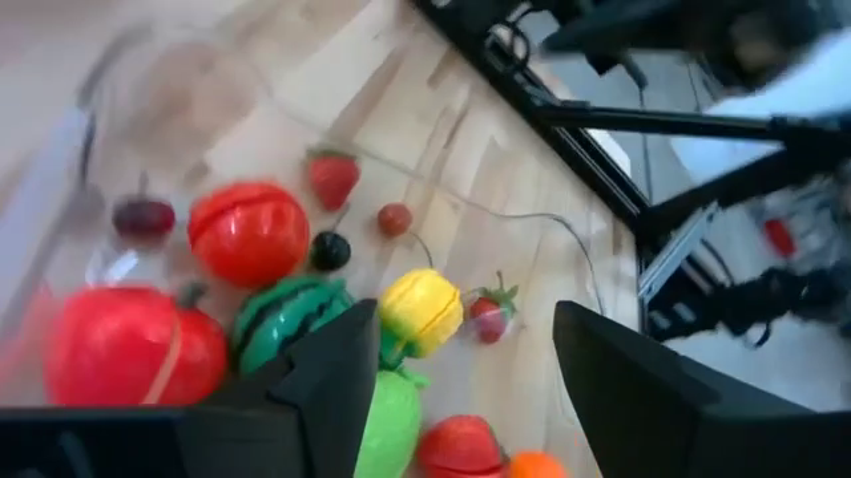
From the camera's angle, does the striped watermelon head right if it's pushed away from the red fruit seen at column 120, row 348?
yes
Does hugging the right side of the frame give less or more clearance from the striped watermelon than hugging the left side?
more
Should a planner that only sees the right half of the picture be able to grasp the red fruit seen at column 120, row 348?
no
